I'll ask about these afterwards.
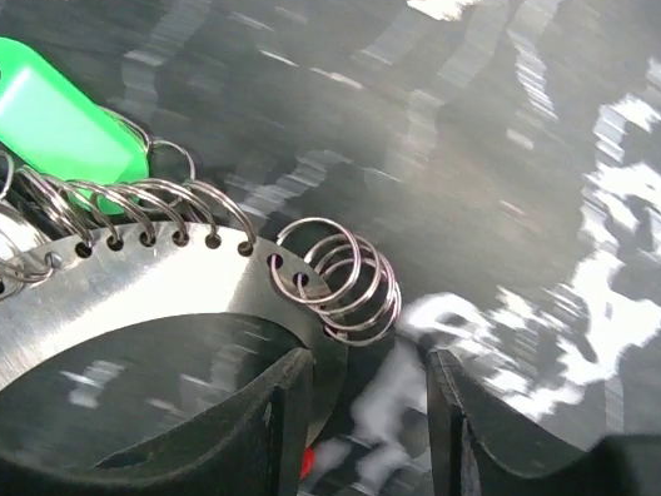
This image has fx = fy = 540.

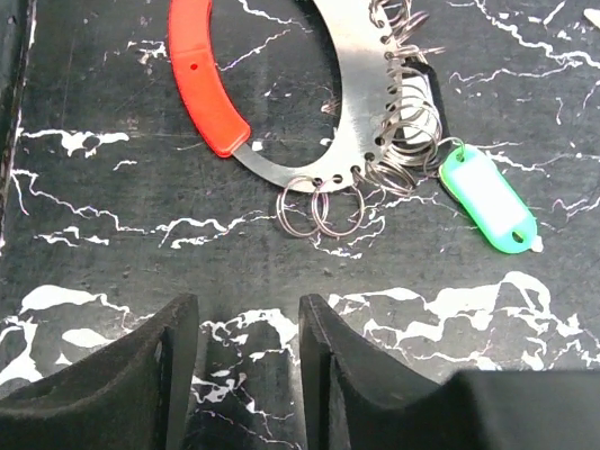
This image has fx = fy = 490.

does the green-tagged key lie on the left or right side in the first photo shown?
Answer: Left.
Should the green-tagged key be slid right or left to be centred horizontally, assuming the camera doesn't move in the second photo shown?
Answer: Left.
